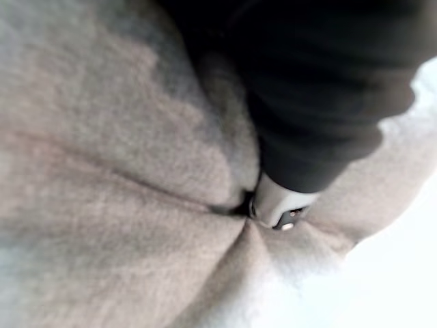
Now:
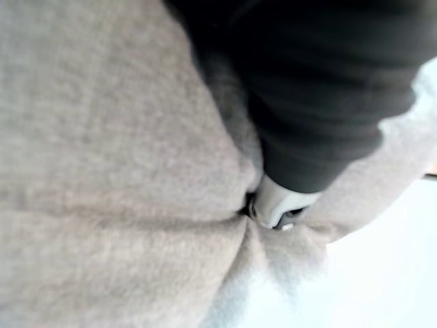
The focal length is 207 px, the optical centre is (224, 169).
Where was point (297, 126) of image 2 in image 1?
on the gripper
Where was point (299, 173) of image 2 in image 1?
on the gripper
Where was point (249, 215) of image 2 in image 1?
on the gripper
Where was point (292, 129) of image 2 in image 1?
on the gripper
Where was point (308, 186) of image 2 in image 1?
on the gripper
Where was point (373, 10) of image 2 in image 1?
on the gripper
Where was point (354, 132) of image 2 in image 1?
on the gripper
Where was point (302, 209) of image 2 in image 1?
on the gripper
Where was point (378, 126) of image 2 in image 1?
on the gripper
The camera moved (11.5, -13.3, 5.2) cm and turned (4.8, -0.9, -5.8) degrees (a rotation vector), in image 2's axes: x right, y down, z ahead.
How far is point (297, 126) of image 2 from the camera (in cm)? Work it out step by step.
Same point in image 1: it moves with the camera, so can't triangulate
Depth by eye ≈ 6.2 cm
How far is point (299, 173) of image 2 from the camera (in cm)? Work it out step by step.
Same point in image 1: it moves with the camera, so can't triangulate
Depth by eye ≈ 7.2 cm
